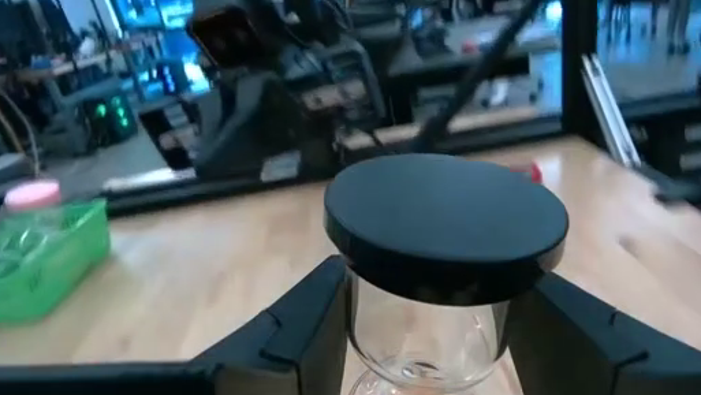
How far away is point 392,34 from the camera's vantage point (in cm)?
90.1

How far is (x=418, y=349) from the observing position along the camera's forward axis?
3.50 inches

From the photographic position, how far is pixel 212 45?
0.326 m

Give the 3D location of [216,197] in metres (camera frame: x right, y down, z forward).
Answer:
(-0.181, 0.000, 0.617)

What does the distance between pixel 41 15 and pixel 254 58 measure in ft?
14.342

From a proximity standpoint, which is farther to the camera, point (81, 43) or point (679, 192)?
point (81, 43)

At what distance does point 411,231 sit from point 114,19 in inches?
181.94

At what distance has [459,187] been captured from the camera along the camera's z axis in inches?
3.63

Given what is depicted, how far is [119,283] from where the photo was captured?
1.525 ft

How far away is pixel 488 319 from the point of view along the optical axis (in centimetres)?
8.5

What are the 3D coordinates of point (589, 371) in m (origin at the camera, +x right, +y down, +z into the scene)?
(0.036, 0.026, 0.065)

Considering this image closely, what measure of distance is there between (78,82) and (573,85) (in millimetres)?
4305

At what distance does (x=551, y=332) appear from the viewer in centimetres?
7.6

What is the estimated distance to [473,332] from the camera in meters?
0.086

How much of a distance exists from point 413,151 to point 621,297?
1.107ft

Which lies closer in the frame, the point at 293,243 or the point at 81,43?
the point at 293,243

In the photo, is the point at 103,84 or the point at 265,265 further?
the point at 103,84

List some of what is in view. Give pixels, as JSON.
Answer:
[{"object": "clear jar", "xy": [446, 224]}]
